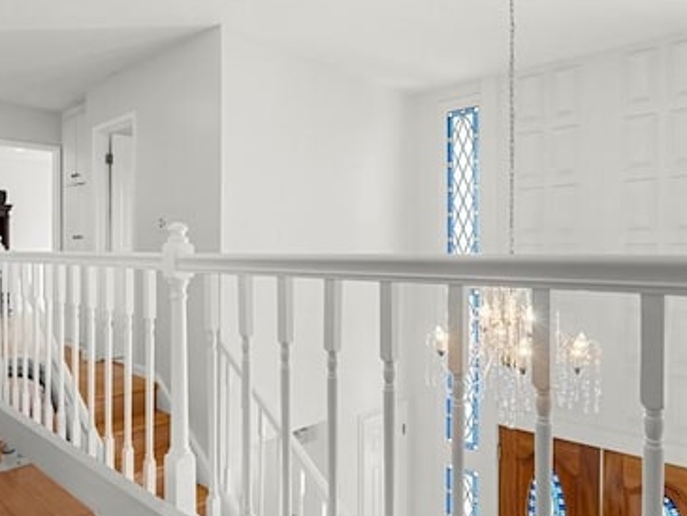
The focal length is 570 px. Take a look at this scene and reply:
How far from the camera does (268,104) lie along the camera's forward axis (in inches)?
152

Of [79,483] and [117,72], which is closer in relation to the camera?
[79,483]

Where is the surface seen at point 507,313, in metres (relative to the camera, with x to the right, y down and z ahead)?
(0.82, 0.28, 2.96)

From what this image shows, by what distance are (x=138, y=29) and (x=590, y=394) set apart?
3924mm

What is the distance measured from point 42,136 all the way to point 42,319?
386cm

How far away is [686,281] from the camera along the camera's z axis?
0.78 meters

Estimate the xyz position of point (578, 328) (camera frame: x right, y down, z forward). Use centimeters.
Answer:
(163, 49, 411)

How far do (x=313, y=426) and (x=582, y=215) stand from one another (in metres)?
2.54

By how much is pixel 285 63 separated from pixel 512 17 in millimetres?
1522

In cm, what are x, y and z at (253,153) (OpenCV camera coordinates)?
(-61, -70, 375)

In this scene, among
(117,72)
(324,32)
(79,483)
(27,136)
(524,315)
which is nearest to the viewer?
(79,483)

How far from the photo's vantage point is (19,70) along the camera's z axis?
4328 mm

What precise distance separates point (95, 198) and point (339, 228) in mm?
2210

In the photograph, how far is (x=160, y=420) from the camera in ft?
11.7

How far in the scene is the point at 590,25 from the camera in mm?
3684

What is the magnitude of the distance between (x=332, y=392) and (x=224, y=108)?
2.73m

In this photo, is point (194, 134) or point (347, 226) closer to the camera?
point (194, 134)

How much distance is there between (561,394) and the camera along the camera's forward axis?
369 centimetres

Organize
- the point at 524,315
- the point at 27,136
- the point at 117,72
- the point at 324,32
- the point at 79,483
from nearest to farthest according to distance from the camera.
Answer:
the point at 79,483 → the point at 524,315 → the point at 324,32 → the point at 117,72 → the point at 27,136

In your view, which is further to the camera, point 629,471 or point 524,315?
point 629,471

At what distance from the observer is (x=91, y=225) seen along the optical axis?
5.04 meters

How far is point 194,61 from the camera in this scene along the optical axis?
3725 millimetres

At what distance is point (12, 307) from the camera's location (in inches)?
108
